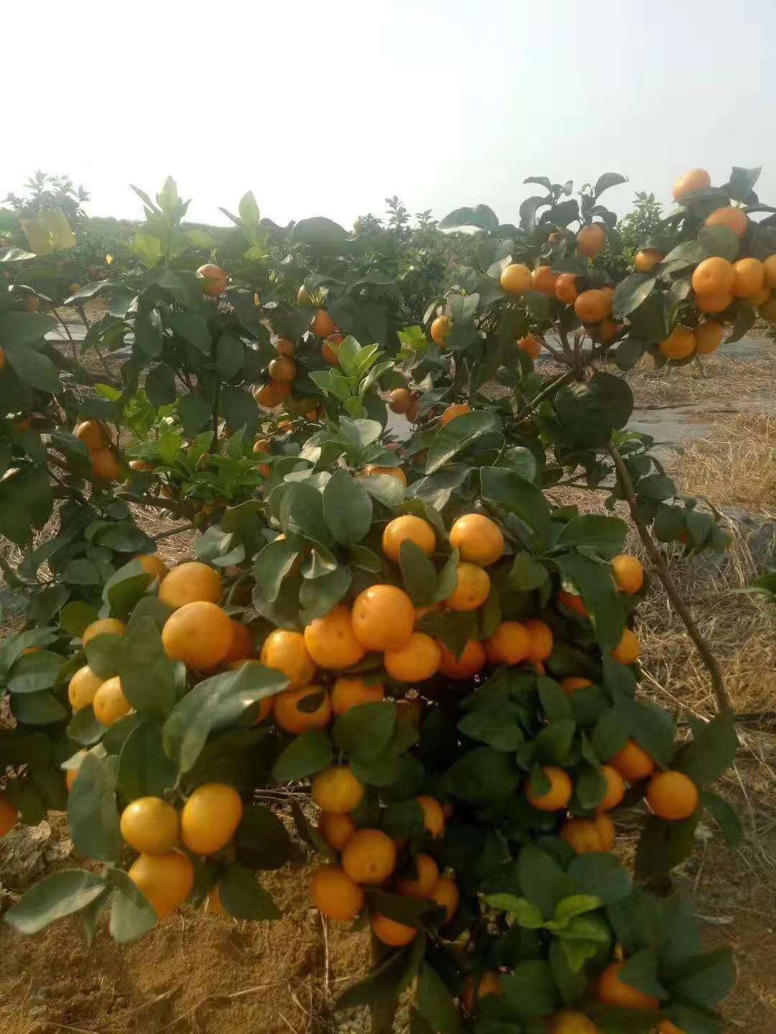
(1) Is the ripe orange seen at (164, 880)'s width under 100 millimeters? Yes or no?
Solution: Yes
